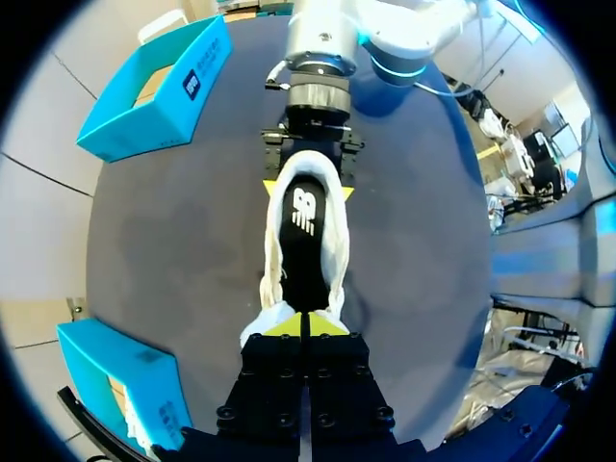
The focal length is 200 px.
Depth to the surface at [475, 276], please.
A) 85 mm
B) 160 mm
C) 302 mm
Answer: C)
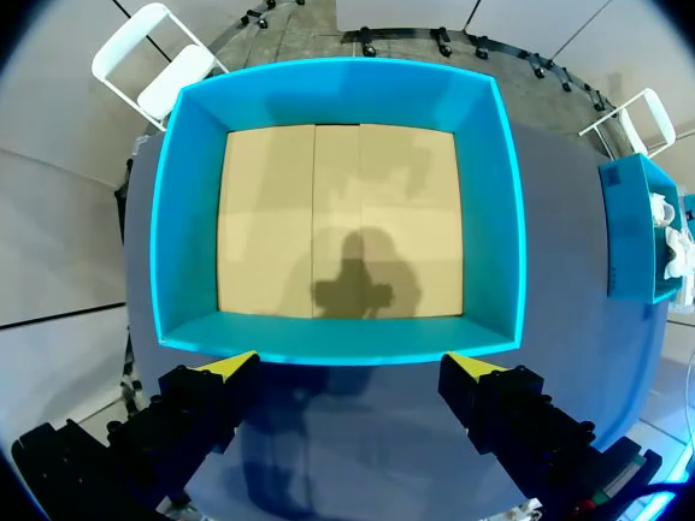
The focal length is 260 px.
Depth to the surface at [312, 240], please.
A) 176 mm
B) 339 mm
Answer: B)
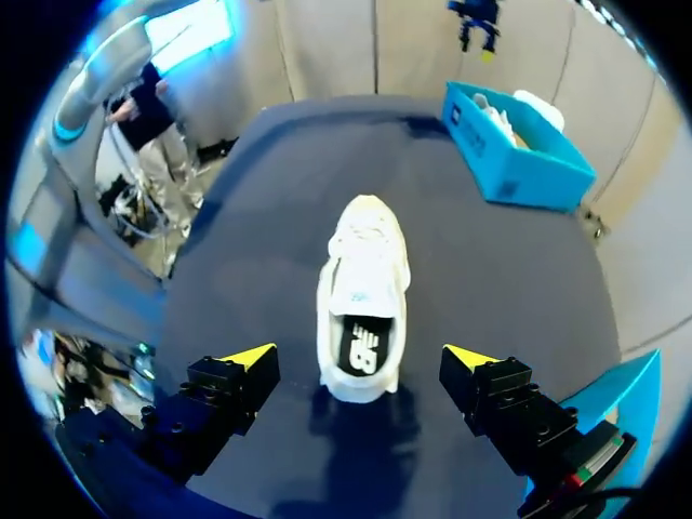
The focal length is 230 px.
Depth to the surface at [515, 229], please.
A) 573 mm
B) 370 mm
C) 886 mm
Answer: B)
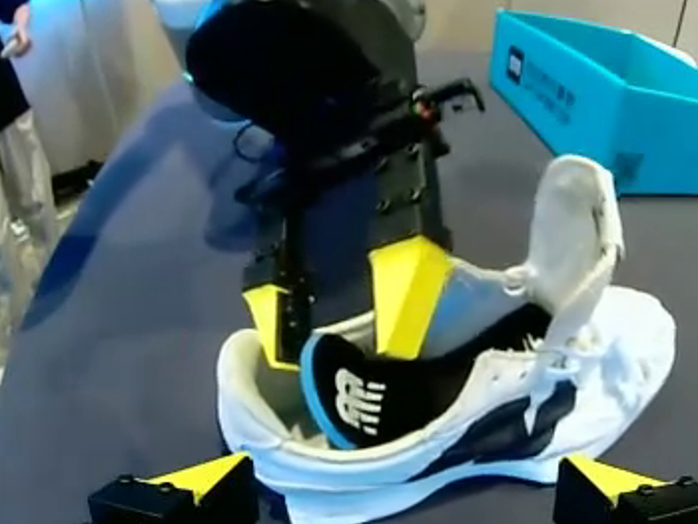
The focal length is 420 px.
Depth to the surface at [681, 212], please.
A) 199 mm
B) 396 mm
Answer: B)
